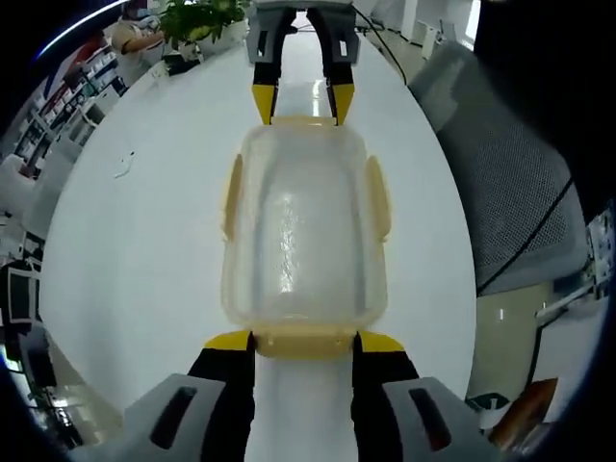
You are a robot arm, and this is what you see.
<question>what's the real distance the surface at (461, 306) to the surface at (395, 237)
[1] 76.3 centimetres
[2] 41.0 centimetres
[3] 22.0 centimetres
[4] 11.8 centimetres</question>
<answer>4</answer>
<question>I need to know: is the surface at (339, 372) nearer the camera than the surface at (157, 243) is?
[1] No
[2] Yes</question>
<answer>2</answer>
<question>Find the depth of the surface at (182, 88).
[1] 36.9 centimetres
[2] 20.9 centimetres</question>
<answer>1</answer>
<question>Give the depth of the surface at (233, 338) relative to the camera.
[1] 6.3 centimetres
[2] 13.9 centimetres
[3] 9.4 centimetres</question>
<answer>3</answer>
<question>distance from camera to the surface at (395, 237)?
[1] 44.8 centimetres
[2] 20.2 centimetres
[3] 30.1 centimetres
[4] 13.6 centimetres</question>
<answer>2</answer>
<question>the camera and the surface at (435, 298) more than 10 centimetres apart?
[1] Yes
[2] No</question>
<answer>1</answer>
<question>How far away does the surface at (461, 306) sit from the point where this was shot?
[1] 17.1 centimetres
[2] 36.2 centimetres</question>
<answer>1</answer>
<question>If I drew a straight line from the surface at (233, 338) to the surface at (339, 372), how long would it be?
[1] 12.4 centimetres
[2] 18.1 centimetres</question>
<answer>1</answer>
